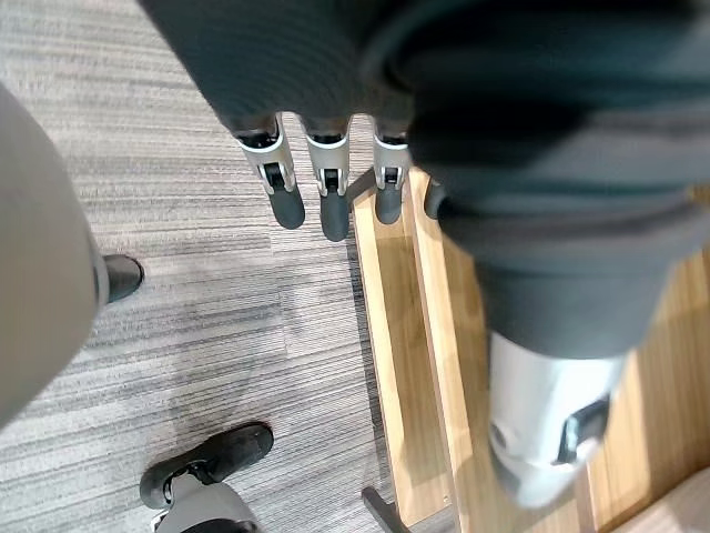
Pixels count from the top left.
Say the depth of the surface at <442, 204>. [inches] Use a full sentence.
Seen from the camera, the surface at <442, 204> lies at a depth of 2.6 in.

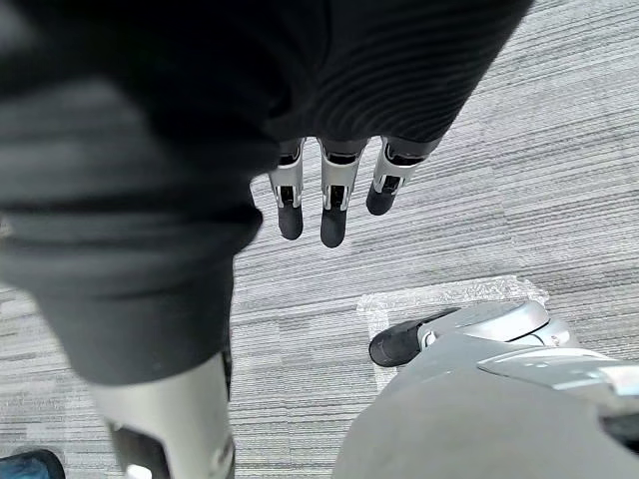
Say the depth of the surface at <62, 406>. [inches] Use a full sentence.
Seen from the camera, the surface at <62, 406> lies at a depth of 35.2 in.

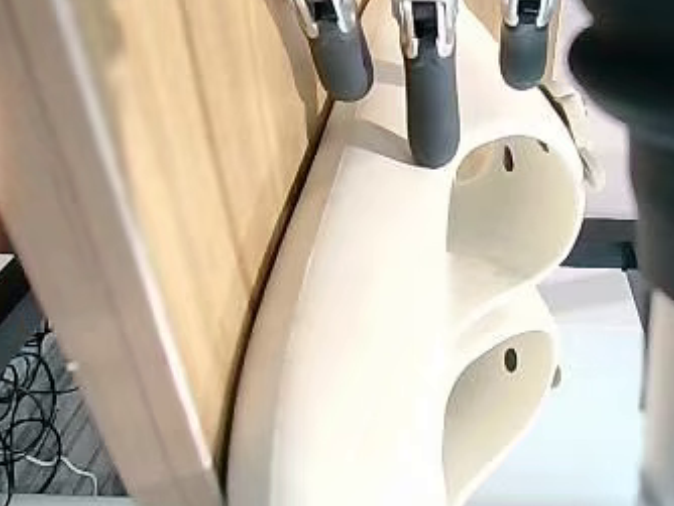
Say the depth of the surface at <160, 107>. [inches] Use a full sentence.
Seen from the camera, the surface at <160, 107> lies at a depth of 3.0 in.

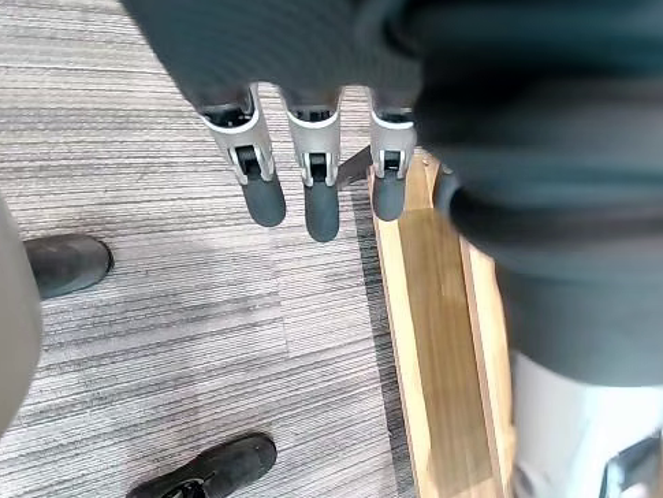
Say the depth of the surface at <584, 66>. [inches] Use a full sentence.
Seen from the camera, the surface at <584, 66> lies at a depth of 1.7 in.

